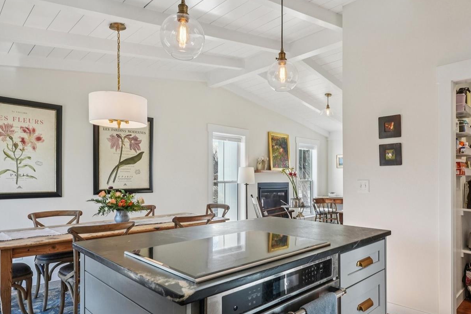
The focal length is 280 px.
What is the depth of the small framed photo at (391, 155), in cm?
255.6
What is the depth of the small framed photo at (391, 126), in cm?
265.6
